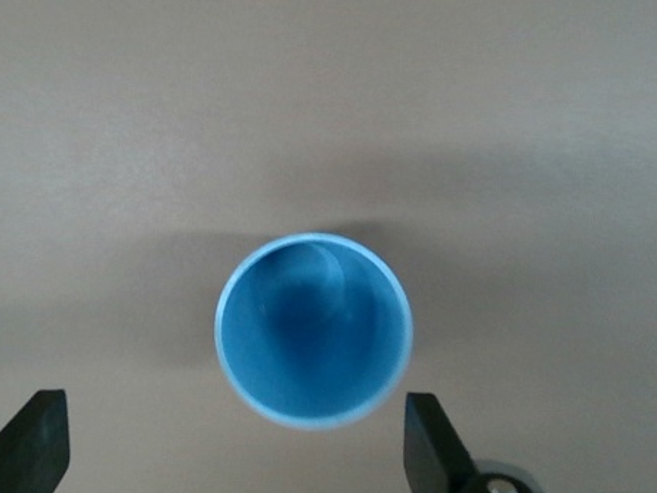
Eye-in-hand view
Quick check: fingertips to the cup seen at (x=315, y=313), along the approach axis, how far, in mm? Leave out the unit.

154

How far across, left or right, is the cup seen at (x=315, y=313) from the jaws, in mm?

34 to the right

